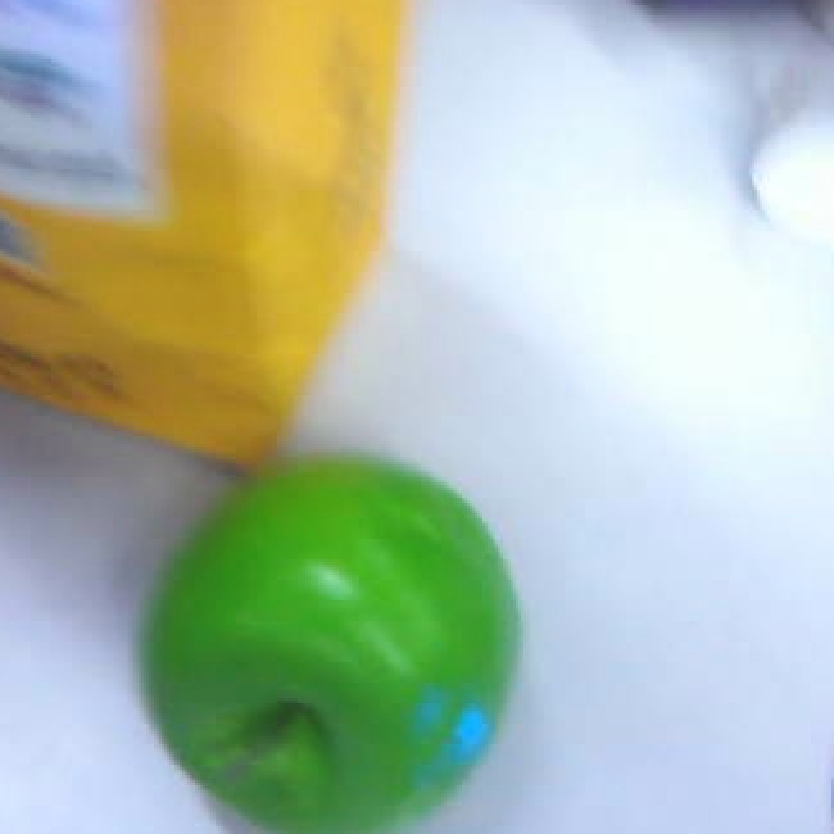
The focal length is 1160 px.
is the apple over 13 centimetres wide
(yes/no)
No.

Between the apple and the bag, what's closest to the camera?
The bag.

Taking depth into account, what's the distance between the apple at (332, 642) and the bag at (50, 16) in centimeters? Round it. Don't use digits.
Thirteen centimetres.

